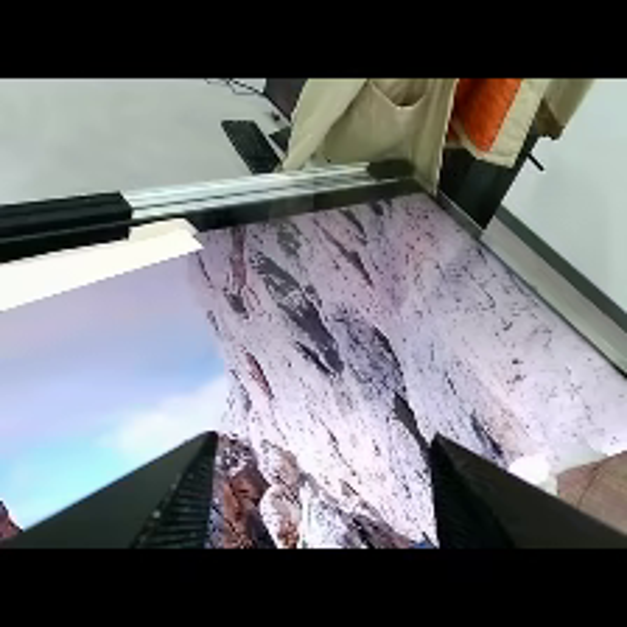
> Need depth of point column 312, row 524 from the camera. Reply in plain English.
Relative to the camera, point column 312, row 524 sits at a depth of 48.0cm.
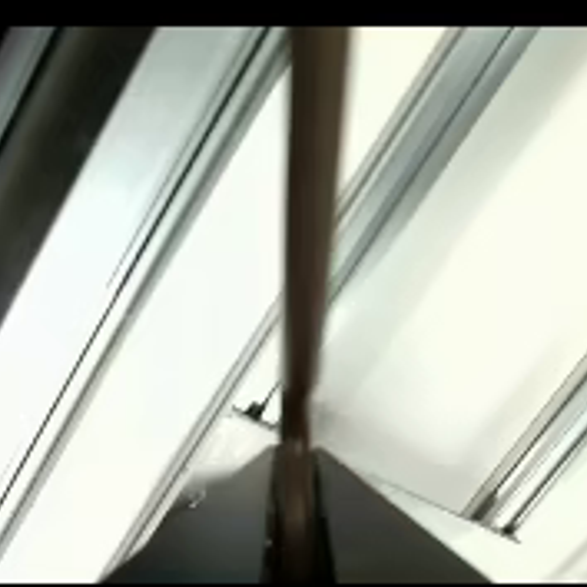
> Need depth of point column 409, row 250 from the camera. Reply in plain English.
Relative to the camera, point column 409, row 250 sits at a depth of 31.7cm.
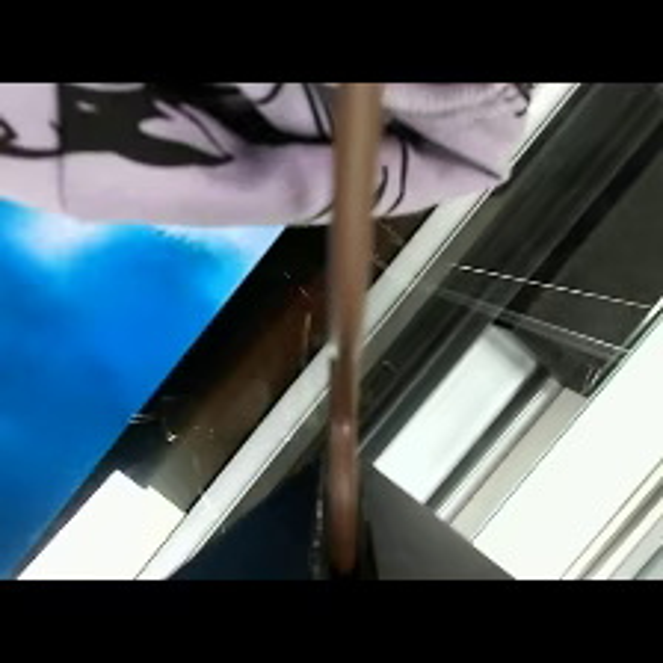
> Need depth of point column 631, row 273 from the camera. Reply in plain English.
Relative to the camera, point column 631, row 273 sits at a depth of 24.8cm.
